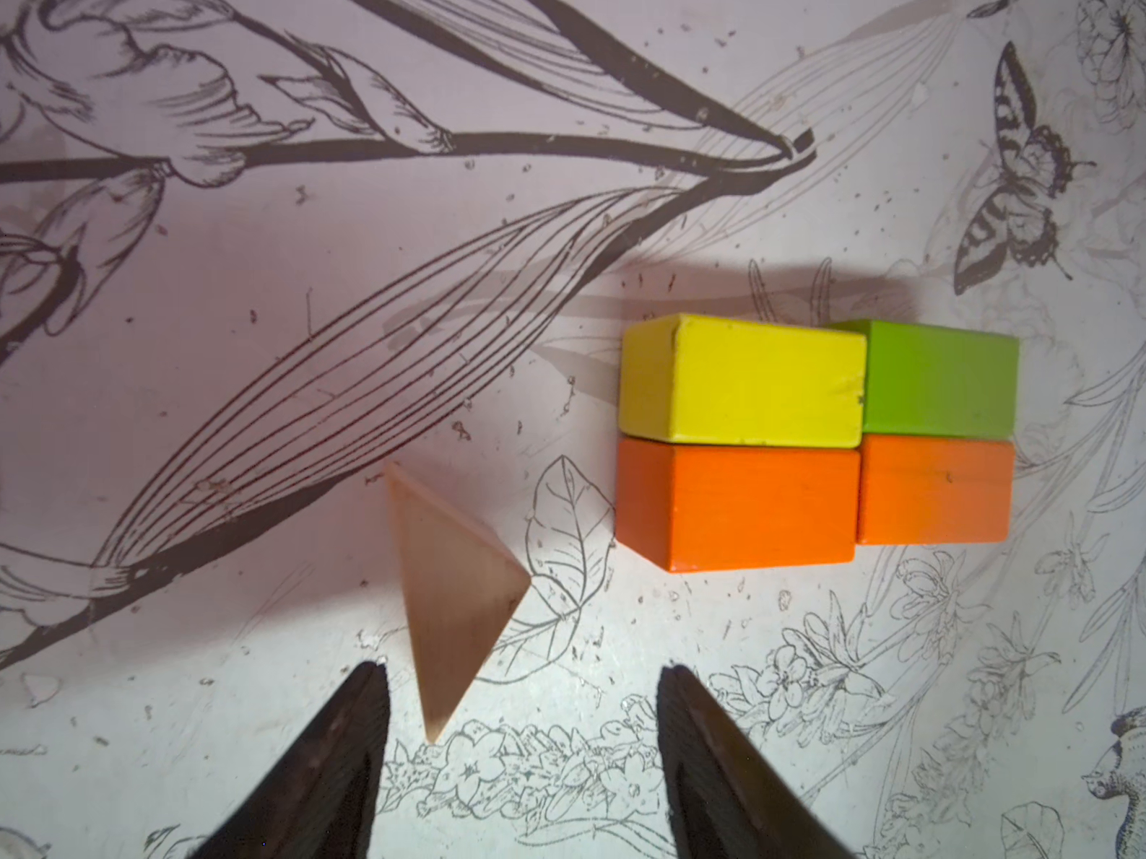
Operator: If a loop walks image rows from top to bottom, which of the orange brick @ (x=715, y=508) or the green brick @ (x=942, y=376) does it hit last?
(A) the orange brick
(B) the green brick
Robot: (A)
Operator: Would a robot that believes the orange brick @ (x=715, y=508) is further right than the green brick @ (x=942, y=376) in this view be mistaken?
(A) yes
(B) no
Robot: (A)
Operator: If the camera pans steadily, which direction, left or right, keeps the green brick @ (x=942, y=376) in view the longest?
(A) left
(B) right
Robot: (B)
Operator: Treated as a south-up map, would the orange brick @ (x=715, y=508) lie to the north of the green brick @ (x=942, y=376)?
(A) yes
(B) no
Robot: (A)
